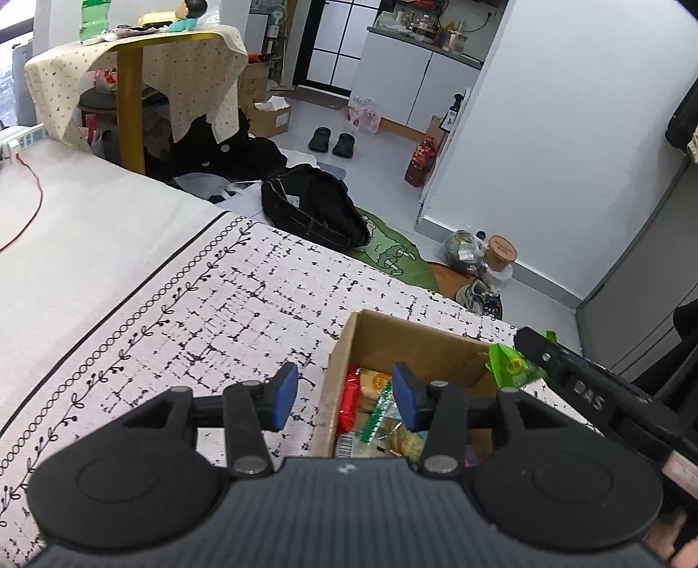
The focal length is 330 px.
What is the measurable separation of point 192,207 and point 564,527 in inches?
20.60

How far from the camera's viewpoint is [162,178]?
1118 mm

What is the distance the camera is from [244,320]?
1.142ft

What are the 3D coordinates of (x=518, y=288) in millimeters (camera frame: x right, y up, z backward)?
(777, 13, -1314)

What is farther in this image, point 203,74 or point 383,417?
point 203,74

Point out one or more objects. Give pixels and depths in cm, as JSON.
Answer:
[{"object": "pale biscuit-type pack", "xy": [371, 385], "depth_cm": 29.6}, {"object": "cardboard box", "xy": [419, 345], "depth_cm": 28.2}, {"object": "bedspread", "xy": [196, 306], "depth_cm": 34.2}]

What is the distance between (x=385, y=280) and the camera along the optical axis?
433mm

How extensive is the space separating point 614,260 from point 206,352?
1.577 meters

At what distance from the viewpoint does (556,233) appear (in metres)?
1.152

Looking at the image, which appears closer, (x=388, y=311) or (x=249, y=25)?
(x=388, y=311)

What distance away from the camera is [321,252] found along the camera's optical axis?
442mm

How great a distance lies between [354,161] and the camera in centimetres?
169.6

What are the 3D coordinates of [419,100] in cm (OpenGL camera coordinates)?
(52.6, 137.1, -200.8)

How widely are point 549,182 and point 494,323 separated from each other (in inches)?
38.12

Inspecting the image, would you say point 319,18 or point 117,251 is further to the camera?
point 319,18

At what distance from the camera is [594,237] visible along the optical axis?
1.079 m

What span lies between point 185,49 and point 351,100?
164.0 cm

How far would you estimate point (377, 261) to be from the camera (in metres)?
1.168
